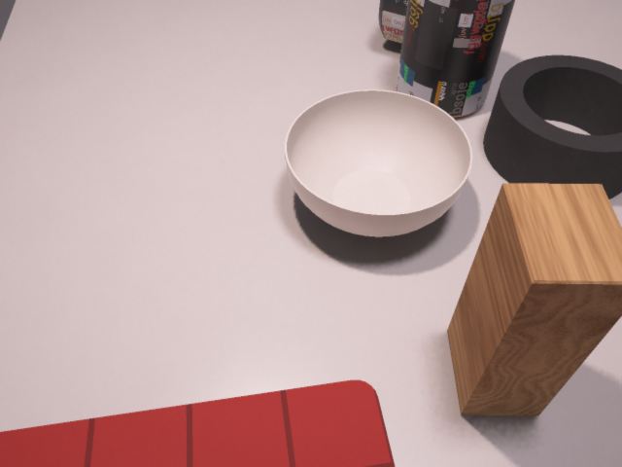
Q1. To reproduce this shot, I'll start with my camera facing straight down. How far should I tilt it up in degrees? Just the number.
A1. 40

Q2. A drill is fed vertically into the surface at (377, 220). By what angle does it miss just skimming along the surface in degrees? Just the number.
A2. 2

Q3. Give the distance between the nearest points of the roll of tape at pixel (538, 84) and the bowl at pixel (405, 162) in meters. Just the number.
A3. 0.038

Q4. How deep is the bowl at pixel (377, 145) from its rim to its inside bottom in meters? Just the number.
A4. 0.046

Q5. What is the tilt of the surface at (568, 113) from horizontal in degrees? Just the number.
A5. 90

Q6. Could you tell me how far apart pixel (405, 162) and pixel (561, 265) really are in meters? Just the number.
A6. 0.205

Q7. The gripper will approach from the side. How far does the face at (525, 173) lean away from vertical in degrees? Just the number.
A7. 0

